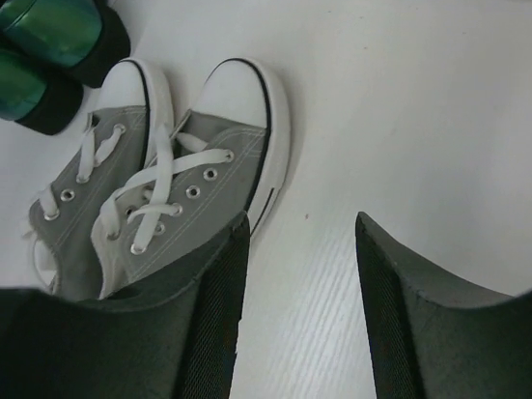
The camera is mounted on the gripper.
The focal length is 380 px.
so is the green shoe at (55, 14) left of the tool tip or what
yep
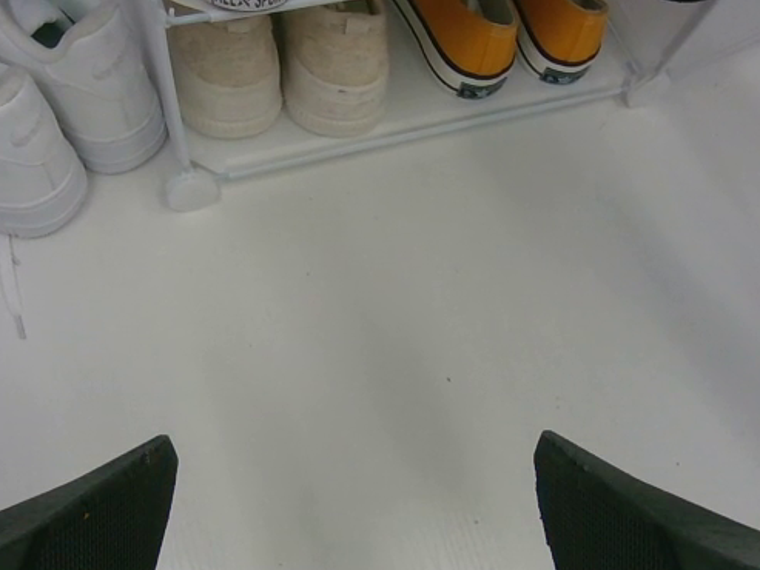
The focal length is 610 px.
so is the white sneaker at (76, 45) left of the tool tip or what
yep
